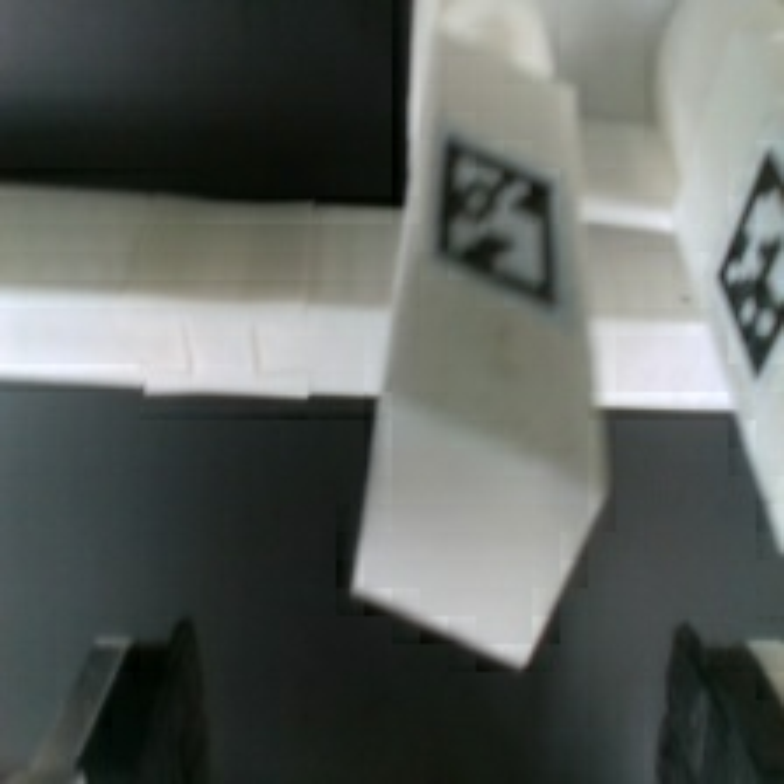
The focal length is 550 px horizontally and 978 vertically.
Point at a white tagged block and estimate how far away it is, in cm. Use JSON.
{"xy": [484, 488], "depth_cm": 7.8}
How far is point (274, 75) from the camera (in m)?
0.161
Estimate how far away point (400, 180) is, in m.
0.175
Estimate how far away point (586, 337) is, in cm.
8.6
